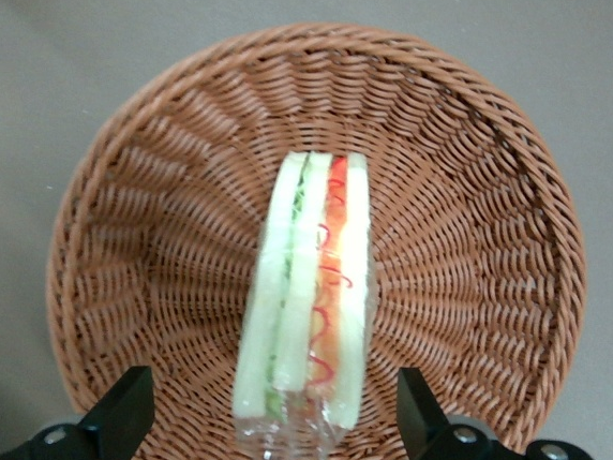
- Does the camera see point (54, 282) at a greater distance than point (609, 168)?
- Nope
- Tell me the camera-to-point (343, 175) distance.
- Close to 0.226 metres.
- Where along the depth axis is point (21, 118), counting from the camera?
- 0.258 metres.
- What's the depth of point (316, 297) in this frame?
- Roughly 0.179 metres.
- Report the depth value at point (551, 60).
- Its depth is about 0.275 metres.
